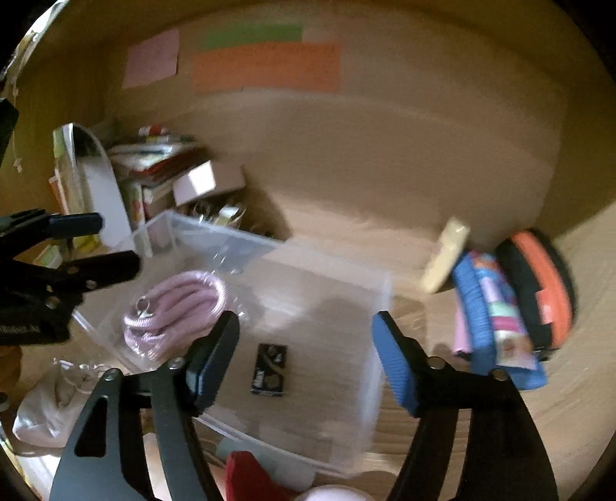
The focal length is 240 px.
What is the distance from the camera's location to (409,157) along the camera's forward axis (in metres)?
0.24

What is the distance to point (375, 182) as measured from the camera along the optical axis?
0.28 m

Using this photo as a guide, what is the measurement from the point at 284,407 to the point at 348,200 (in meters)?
0.25

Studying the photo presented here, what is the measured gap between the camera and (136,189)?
0.24 meters

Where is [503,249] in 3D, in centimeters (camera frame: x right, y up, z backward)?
(24.8, 0.9, -21.8)

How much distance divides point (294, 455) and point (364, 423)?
0.04 metres

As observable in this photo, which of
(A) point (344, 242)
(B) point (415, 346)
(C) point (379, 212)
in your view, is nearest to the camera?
(B) point (415, 346)

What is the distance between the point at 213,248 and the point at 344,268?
0.15m

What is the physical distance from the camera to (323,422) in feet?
0.52

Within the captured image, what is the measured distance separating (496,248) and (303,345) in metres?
0.27

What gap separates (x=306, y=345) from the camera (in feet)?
0.72

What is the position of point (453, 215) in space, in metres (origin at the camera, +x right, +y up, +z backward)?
(0.197, 0.054, -0.265)

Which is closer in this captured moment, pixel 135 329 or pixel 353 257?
pixel 135 329

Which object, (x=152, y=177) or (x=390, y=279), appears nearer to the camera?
(x=390, y=279)

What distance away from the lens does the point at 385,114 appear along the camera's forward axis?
225 mm

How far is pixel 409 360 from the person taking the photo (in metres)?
0.07

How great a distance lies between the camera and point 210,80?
242mm
